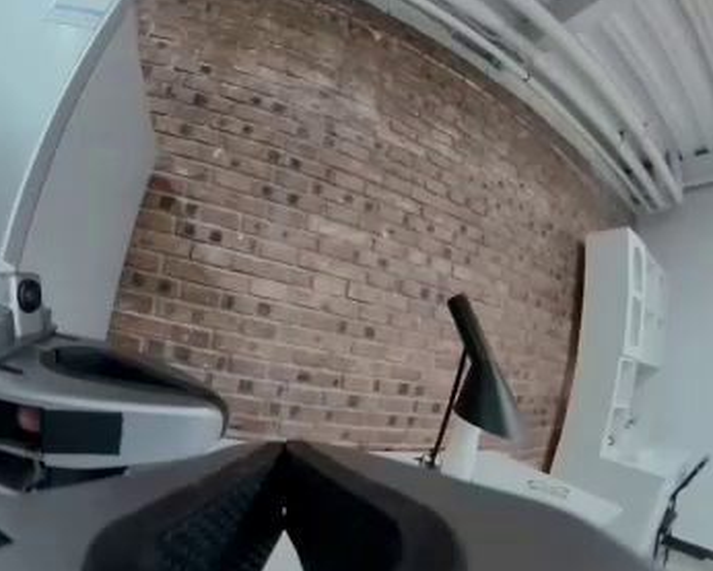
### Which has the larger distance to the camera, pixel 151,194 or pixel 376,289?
pixel 376,289

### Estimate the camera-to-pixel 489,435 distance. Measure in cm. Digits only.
132

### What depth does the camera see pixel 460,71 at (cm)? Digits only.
136

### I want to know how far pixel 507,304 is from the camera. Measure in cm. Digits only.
138

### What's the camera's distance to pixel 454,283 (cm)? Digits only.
122

